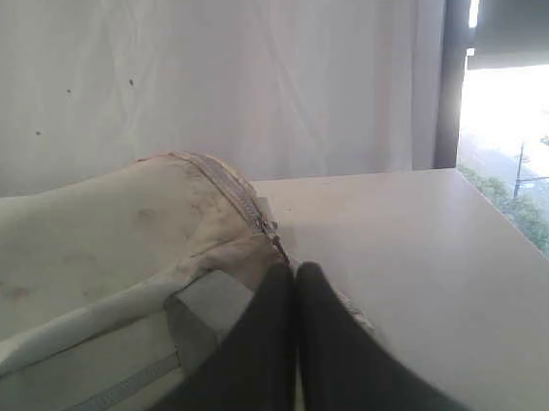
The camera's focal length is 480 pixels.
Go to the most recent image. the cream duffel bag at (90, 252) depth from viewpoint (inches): 13.0
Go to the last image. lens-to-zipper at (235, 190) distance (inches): 15.6
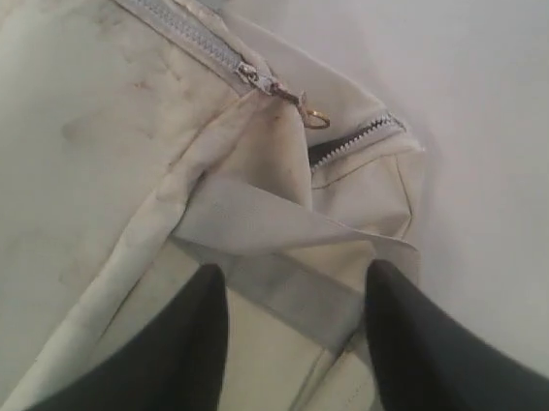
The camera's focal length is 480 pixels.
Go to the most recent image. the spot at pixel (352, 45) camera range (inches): 14.5
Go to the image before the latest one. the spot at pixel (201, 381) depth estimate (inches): 2.8
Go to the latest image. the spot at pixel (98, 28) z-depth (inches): 9.4
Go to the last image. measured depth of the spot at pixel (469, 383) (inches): 2.7
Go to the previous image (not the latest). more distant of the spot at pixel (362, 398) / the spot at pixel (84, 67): spot at pixel (84, 67)
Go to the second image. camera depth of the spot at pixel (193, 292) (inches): 4.1
